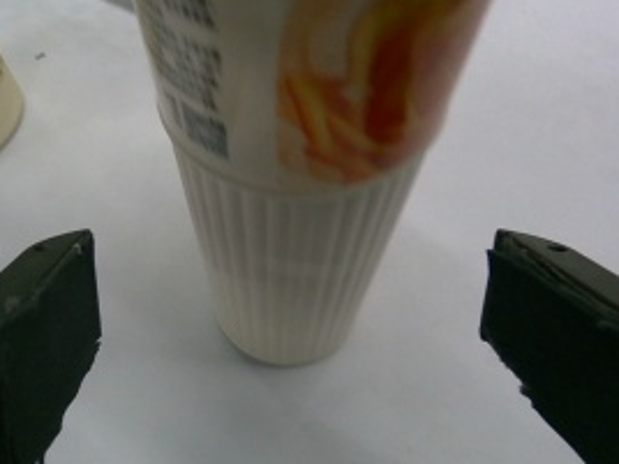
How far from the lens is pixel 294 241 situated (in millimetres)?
108

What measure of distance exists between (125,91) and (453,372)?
0.199 m

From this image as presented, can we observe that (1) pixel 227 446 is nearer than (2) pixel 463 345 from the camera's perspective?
Yes

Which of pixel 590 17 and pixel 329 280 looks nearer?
pixel 329 280

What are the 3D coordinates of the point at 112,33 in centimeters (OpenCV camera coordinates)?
(-11.1, -11.2, 26.9)

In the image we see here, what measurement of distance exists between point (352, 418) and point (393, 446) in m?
0.016

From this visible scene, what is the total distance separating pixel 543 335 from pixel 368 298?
117 mm

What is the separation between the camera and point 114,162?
0.225 metres

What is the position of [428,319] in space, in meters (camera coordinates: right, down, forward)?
(0.044, 0.033, 0.199)

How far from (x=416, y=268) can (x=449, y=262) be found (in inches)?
0.54

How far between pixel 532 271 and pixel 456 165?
0.512 ft

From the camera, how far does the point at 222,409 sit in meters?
0.176

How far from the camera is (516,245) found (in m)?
0.094

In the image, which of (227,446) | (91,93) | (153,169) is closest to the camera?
(227,446)

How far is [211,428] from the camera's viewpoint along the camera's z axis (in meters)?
0.173

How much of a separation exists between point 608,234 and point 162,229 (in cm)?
18.6

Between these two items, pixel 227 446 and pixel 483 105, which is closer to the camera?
pixel 227 446

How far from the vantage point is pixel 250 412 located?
176 millimetres

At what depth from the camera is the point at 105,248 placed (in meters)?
0.203

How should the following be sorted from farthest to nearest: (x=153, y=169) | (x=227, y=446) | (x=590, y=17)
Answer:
(x=590, y=17), (x=153, y=169), (x=227, y=446)

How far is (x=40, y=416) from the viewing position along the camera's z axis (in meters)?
0.070

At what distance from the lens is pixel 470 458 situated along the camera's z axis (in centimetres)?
17.6

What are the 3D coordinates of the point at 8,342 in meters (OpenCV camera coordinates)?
(-0.040, 0.015, 0.062)
